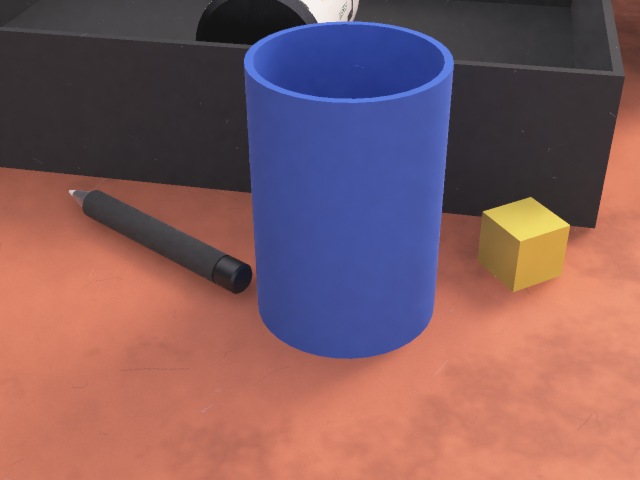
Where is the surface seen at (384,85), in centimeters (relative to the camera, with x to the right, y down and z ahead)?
(2.5, -6.0, 34.4)

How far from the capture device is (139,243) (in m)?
0.396

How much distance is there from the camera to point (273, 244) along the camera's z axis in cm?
32.1

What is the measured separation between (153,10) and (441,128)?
40.5cm

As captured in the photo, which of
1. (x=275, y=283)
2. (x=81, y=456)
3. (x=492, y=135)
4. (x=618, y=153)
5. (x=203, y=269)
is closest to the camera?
(x=81, y=456)

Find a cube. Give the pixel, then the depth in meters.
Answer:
[522, 243], 0.356 meters

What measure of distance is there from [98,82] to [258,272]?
0.466 ft

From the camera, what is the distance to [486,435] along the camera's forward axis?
30.3 centimetres

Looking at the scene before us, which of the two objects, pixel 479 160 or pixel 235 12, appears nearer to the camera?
pixel 479 160

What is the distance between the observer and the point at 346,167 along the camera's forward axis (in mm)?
290

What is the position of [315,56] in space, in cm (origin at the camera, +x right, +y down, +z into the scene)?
(-0.2, -7.0, 33.9)

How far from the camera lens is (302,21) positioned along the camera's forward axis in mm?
465

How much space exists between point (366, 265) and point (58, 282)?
0.470ft

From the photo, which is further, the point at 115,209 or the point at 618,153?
the point at 618,153

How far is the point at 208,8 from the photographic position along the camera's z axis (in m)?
0.475

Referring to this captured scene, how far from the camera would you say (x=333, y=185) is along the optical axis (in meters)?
0.294

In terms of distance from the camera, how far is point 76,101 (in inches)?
16.91

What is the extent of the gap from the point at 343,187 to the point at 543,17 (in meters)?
0.395
